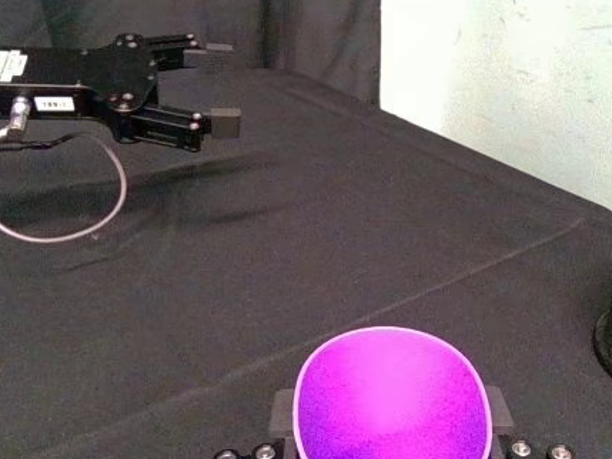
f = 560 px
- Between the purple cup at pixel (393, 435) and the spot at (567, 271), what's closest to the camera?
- The purple cup at pixel (393, 435).
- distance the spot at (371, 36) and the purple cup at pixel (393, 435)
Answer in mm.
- Roughly 807 millimeters.
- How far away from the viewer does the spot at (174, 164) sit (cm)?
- Roughly 53.4 centimeters.
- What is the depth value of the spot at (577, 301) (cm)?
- Roughly 33.0 centimeters.
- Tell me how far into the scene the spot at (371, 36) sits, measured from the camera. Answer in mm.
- Roughly 885 millimeters.
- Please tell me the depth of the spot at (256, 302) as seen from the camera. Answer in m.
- Roughly 0.342 meters.
